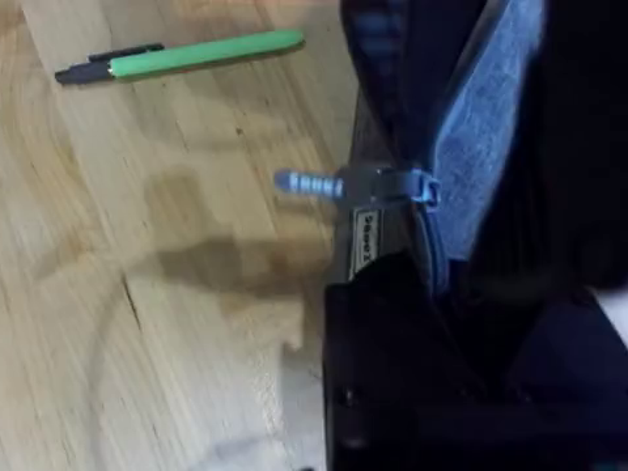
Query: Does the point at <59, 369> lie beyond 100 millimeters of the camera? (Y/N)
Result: Y
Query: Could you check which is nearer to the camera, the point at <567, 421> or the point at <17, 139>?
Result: the point at <567, 421>
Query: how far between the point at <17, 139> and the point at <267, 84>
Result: 152 millimeters
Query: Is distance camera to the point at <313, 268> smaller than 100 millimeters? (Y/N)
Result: N
